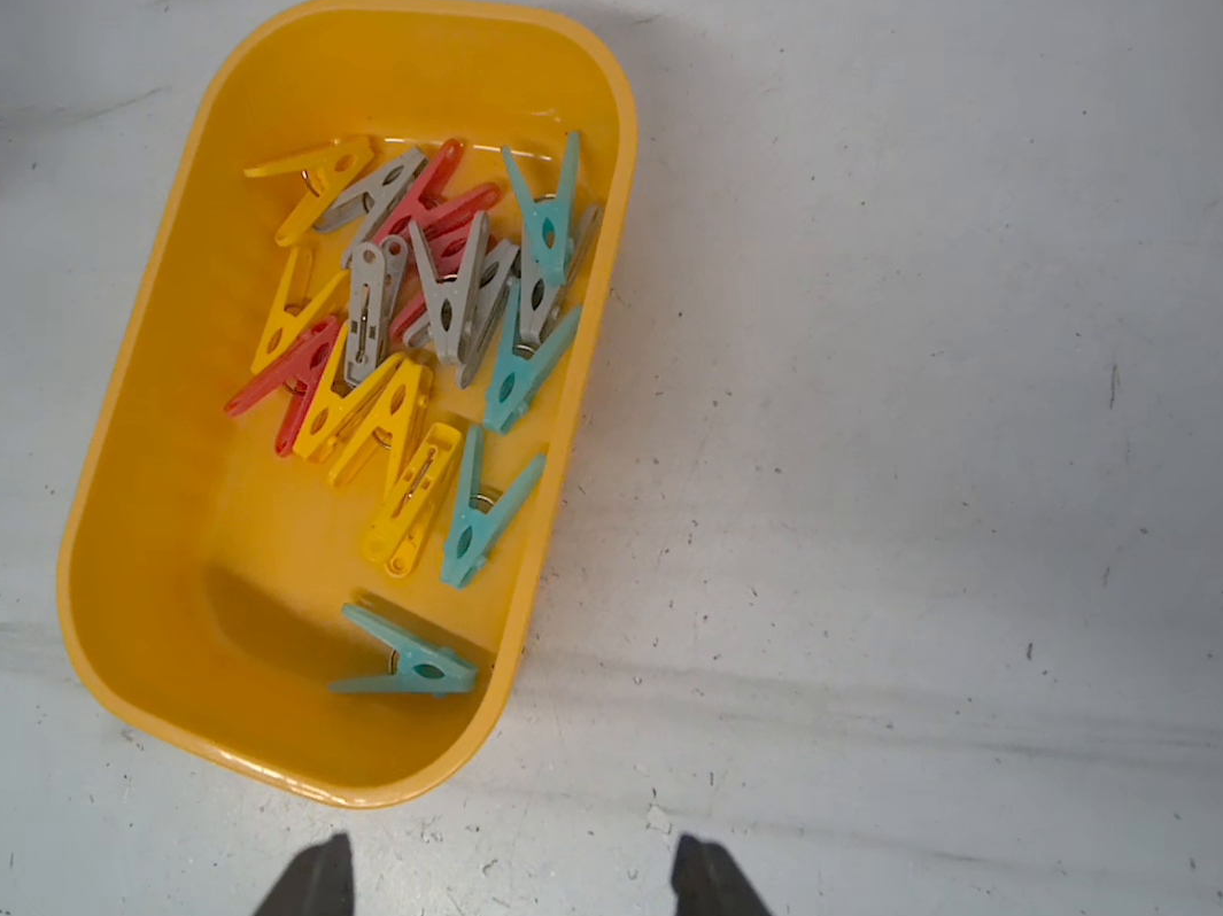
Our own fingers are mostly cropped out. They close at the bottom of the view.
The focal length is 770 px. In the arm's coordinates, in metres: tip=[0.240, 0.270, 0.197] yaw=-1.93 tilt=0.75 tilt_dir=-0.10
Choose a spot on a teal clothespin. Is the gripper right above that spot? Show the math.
Teal clothespin: pixel (428, 668)
Where the gripper would land: (642, 743)
Error right in the picture: about -0.076 m
Error up in the picture: about 0.023 m
Picture right, in the arm's axes = (cos(yaw), sin(yaw)) = (cos(-1.93), sin(-1.93)) = (-0.352, -0.936)
Picture up, in the arm's axes = (-sin(yaw), cos(yaw)) = (0.936, -0.352)
Move = error right * picture right + error up * picture up = -0.076 * (-0.352, -0.936) + 0.023 * (0.936, -0.352) = (0.048, 0.063) m
Goal = tip + move = (0.240, 0.270) + (0.048, 0.063) = (0.288, 0.333) m
Length of the move = sqrt(0.048^2 + 0.063^2) = 0.079 m
Lined up (within 0.02 m)? 0.079 >= 0.02, so no
